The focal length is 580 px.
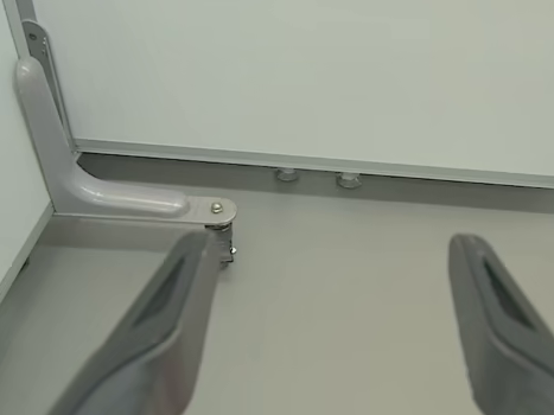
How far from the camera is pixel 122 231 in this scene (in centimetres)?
76.1

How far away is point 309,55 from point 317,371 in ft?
1.170

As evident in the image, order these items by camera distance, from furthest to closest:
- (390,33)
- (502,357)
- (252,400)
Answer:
(390,33) → (252,400) → (502,357)

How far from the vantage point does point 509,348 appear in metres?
0.077

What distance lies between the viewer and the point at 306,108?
0.719 meters

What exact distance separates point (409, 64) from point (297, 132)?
163mm

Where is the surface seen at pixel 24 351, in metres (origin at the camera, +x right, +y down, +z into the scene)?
(-0.264, 0.152, 0.623)

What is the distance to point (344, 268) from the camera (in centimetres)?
72.2

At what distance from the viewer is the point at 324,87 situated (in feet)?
2.296

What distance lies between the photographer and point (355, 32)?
0.654m

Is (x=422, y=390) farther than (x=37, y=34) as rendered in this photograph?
No

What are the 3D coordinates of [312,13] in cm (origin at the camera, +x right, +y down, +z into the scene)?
(4.1, -21.4, 64.4)

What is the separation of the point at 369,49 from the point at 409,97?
0.266ft

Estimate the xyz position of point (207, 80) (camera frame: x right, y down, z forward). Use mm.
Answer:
(-81, -153, 706)

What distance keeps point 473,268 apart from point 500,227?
750 mm

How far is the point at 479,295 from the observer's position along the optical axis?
8.6 centimetres

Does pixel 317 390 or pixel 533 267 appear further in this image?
pixel 533 267

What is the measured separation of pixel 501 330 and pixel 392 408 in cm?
53.7

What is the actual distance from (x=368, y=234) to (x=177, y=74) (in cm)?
31.7

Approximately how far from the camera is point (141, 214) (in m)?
0.679

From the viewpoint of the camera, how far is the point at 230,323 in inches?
25.78

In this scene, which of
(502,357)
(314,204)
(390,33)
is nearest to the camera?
(502,357)

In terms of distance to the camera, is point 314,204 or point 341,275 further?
point 314,204
